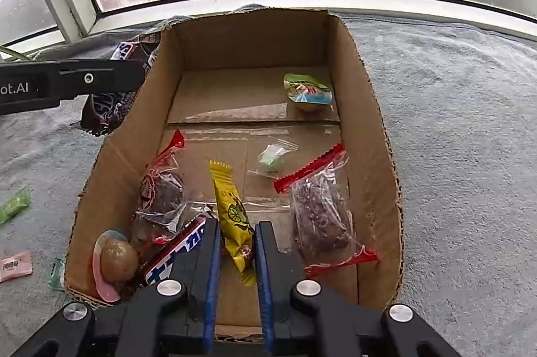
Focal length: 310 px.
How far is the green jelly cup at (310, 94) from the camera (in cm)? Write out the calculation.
Real size ≈ 4.5 cm
Edge pixels: (283, 77), (329, 106)
Size in pixels = √((329 − 283)² + (106 − 77)²) = 54 px
Distance = focal length × real size ÷ size in pixels = 310 × 4.5 ÷ 54 = 25.8 cm
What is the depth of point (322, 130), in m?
0.24
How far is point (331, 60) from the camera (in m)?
0.27
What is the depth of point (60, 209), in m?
0.24
